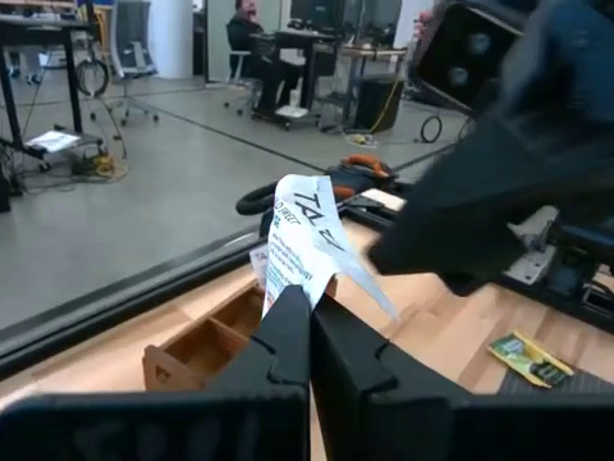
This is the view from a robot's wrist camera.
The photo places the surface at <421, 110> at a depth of 5.47 m.
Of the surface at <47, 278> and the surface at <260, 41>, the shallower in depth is the surface at <47, 278>.
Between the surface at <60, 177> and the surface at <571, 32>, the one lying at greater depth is the surface at <60, 177>.
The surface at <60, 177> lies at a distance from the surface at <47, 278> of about 1.33 m.
